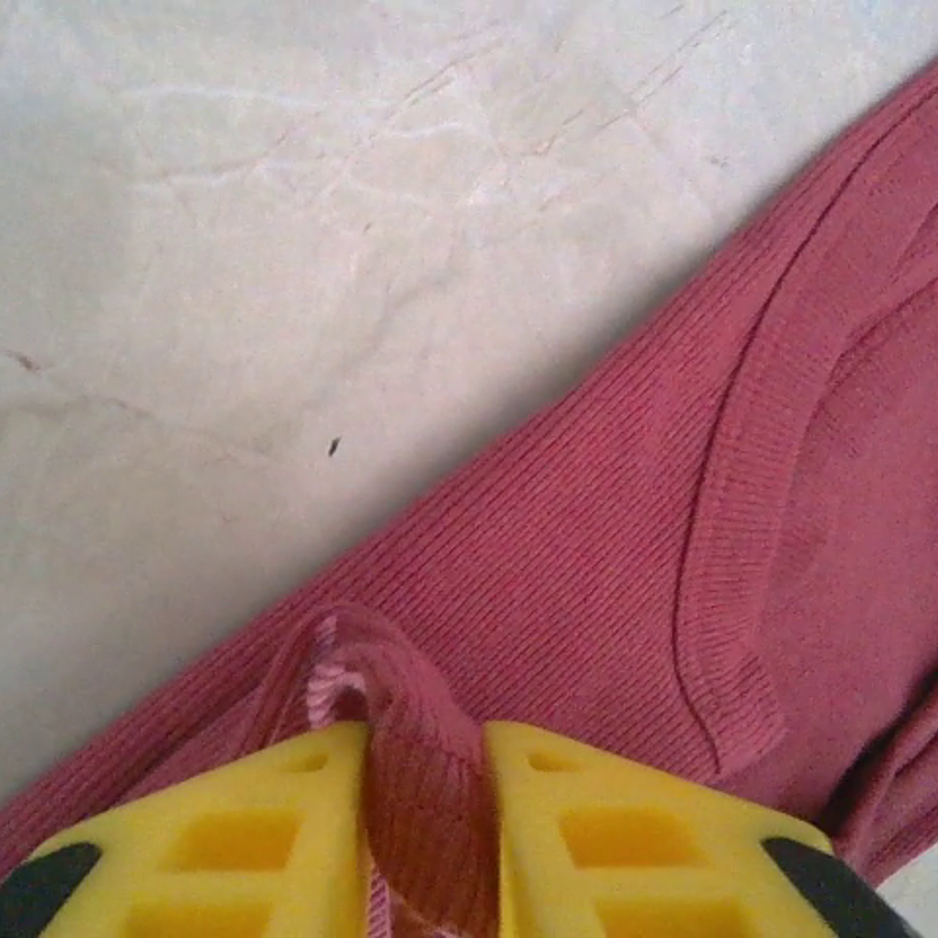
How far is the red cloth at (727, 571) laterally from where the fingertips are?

0.057 meters right

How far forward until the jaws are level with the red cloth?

approx. 0.053 meters

